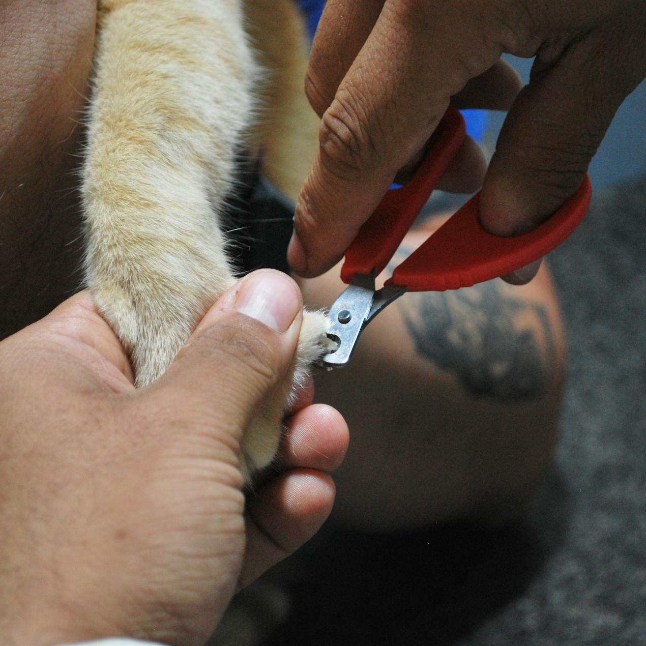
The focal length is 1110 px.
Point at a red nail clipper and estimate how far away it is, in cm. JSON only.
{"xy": [439, 252], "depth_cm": 30.2}
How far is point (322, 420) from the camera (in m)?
0.283
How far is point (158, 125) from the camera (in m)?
0.304
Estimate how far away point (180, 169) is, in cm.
30.4
